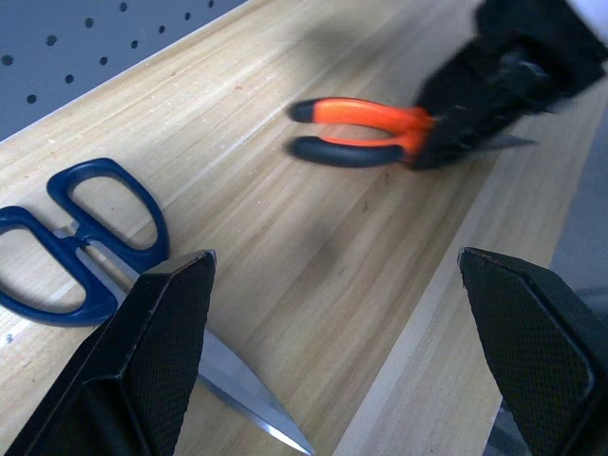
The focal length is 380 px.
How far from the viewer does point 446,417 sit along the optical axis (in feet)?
0.543

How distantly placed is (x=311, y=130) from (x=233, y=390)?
0.532 ft

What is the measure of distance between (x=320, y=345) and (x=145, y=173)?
0.437 ft

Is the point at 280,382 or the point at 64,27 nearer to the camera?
the point at 280,382

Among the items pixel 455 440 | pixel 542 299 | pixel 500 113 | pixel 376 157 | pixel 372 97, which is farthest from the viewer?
pixel 372 97

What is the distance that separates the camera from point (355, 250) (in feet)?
0.666

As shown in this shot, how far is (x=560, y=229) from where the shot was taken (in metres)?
0.232

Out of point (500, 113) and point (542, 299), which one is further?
point (500, 113)

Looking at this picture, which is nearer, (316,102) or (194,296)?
(194,296)

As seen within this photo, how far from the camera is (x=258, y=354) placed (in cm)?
16.8

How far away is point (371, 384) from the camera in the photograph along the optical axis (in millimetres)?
169

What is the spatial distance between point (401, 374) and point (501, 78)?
0.485ft

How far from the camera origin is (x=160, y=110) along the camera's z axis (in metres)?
0.235

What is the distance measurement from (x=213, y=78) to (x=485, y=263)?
8.94 inches

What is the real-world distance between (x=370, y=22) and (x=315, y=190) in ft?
0.632

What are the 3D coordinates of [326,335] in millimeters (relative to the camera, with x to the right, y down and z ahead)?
(11, 50, 177)

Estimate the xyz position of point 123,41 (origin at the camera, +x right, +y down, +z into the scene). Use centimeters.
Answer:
(-11.3, -11.9, 23.2)

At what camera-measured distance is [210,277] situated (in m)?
0.103

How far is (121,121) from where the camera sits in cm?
22.6

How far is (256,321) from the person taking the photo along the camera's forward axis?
176mm

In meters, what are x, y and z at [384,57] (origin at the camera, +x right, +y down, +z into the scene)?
(0.064, -0.138, 0.295)

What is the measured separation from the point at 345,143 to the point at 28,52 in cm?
17.5

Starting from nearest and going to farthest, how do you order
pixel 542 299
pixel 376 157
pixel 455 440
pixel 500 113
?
pixel 542 299, pixel 455 440, pixel 500 113, pixel 376 157
